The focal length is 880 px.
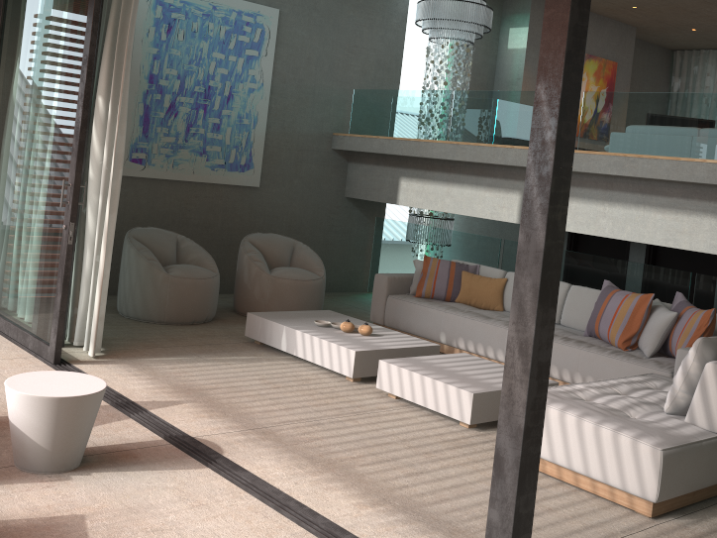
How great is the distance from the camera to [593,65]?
12.9 m

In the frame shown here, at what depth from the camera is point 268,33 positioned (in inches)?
383

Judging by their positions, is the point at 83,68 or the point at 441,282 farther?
the point at 441,282

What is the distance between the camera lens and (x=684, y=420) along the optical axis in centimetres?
499

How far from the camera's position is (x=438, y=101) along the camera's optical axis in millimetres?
9555

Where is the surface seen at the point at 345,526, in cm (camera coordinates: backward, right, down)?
(-405, -6, 113)

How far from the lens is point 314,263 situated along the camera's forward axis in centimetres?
913

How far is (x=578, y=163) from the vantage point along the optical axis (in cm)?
792

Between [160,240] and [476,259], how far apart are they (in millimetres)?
3570

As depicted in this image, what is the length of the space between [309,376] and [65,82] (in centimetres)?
280

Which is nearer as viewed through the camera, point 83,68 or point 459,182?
point 83,68

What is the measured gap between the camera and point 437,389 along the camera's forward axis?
5898 millimetres

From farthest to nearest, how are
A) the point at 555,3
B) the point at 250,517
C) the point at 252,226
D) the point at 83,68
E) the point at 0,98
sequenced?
the point at 252,226, the point at 0,98, the point at 83,68, the point at 250,517, the point at 555,3

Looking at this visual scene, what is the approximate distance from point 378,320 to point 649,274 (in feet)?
8.55

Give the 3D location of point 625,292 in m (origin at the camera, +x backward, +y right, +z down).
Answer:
(-7.12, 2.16, 0.19)

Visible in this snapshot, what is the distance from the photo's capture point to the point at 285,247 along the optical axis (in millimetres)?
9224

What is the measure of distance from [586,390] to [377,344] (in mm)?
1941

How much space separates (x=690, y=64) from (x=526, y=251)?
13356 mm

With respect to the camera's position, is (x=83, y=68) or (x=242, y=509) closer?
(x=242, y=509)

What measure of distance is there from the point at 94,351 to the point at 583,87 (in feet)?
29.2

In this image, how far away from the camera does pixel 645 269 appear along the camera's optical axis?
8316mm

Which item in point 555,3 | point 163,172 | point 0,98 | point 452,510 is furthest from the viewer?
point 163,172

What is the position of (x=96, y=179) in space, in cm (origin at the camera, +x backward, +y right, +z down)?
(-655, -196, -67)
